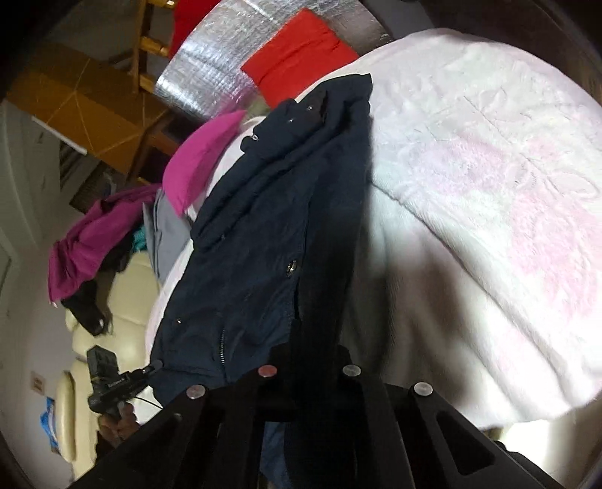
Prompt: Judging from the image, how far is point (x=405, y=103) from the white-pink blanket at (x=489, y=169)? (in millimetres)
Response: 179

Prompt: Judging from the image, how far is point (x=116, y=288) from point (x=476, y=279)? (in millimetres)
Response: 1105

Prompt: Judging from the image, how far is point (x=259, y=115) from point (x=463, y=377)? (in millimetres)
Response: 1273

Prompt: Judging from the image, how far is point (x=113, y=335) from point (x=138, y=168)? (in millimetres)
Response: 890

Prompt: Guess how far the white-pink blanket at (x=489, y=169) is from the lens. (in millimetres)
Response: 117

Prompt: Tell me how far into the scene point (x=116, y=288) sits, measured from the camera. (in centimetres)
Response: 73.8

